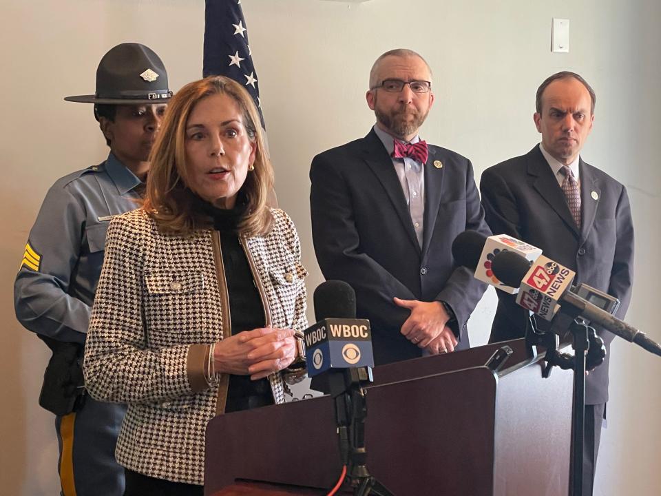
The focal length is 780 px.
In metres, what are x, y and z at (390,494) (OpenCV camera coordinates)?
(0.08, 0.33, 1.06)

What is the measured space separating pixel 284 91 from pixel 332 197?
736 millimetres

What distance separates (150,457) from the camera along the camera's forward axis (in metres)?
1.54

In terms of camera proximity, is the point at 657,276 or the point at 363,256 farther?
the point at 657,276

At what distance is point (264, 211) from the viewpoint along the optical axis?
1768 mm

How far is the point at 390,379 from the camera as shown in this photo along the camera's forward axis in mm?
1663

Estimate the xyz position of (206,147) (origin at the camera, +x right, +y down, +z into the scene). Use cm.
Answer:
(-26, -21, 166)

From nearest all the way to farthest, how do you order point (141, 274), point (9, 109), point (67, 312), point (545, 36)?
point (141, 274)
point (67, 312)
point (9, 109)
point (545, 36)

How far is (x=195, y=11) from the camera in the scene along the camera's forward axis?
3037mm

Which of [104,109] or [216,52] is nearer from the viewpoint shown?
[104,109]

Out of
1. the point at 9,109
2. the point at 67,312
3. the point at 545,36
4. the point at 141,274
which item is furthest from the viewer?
the point at 545,36

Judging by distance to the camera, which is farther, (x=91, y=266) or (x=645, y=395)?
(x=645, y=395)

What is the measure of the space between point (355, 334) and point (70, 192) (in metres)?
1.55

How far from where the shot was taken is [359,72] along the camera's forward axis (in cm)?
334

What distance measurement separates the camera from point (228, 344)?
1.51 metres

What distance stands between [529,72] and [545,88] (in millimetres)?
686

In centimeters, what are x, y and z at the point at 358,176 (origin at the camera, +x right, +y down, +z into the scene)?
(10, -25, 271)

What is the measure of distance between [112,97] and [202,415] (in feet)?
4.09

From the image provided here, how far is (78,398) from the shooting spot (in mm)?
2229

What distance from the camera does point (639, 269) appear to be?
3.79m

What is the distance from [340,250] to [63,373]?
3.08 feet

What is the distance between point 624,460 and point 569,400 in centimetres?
254

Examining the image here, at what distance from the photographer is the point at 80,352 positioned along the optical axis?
2289mm
